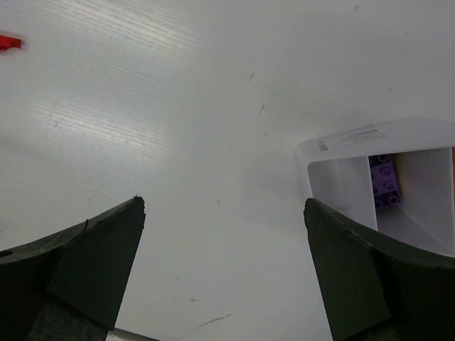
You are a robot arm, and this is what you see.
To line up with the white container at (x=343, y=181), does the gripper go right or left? right
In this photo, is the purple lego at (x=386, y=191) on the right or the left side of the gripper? right
